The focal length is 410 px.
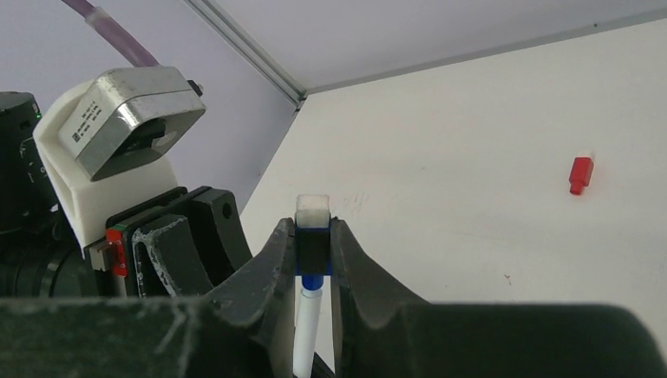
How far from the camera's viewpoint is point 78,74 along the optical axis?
617 millimetres

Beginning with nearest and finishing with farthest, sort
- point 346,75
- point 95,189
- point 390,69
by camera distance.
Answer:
point 95,189 → point 390,69 → point 346,75

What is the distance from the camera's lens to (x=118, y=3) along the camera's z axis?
0.649 meters

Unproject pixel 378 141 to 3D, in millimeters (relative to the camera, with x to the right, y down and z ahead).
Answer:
(63, -68, 585)

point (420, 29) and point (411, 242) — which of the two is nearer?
point (411, 242)

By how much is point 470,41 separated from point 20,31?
638 millimetres

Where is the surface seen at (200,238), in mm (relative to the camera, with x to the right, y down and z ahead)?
(-62, 23, 190)

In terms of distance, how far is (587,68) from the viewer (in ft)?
1.404

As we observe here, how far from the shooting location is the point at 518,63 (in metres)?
0.494

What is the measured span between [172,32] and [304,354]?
0.695 metres

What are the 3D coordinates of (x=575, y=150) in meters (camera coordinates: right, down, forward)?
(0.224, -0.036, 0.386)

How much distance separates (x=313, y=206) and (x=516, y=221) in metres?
0.300

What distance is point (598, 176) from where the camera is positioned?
14.15 inches

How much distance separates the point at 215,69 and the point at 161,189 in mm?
641

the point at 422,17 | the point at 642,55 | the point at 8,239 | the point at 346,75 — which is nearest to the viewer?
the point at 8,239

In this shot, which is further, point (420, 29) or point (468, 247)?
point (420, 29)

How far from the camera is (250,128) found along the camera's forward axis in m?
0.835

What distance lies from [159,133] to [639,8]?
0.503 m

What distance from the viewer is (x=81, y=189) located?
15.0 cm

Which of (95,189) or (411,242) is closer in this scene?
(95,189)

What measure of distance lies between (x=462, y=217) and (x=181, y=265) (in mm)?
325

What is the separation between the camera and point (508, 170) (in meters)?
0.419

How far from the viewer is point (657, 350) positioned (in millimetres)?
34
